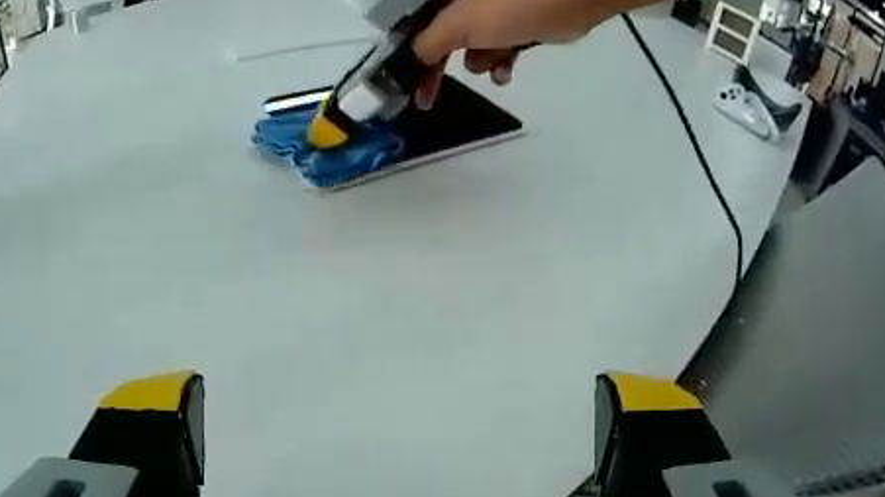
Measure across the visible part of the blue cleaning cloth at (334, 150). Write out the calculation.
Actual size ≈ 11.9 cm
Edge pixels: (253, 130), (386, 164)
Size in pixels = √((386 − 253)² + (164 − 130)²) = 137 px
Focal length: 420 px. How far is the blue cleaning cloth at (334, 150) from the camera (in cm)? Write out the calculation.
Depth = focal length × actual size ÷ size in pixels = 420 × 11.9 ÷ 137 = 36.5 cm
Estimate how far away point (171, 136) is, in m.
0.378
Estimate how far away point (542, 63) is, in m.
0.619
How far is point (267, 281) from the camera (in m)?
0.252
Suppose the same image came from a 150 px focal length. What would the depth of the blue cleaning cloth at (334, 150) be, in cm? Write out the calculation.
Depth = focal length × actual size ÷ size in pixels = 150 × 11.9 ÷ 137 = 13.0 cm
